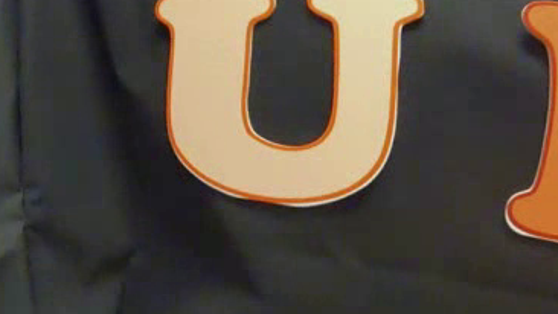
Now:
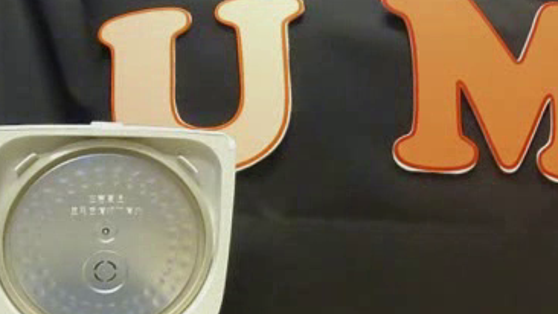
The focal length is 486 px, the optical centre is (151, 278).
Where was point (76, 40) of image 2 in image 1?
[129, 13]
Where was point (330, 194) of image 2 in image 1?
[423, 247]
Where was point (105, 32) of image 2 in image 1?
[166, 8]
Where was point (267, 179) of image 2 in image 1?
[351, 216]
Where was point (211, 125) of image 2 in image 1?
[291, 143]
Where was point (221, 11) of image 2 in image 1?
out of view
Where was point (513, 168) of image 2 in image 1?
out of view
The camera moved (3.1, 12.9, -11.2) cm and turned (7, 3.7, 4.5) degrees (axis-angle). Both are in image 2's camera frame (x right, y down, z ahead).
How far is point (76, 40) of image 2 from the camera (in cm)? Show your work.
Match in image 1: (129, 13)
Lens distortion: too large to triangulate
Depth by eye ~ 77.6 cm
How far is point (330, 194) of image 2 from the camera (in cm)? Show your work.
Match in image 1: (423, 247)
Lens distortion: too large to triangulate
Depth by eye ~ 62.1 cm
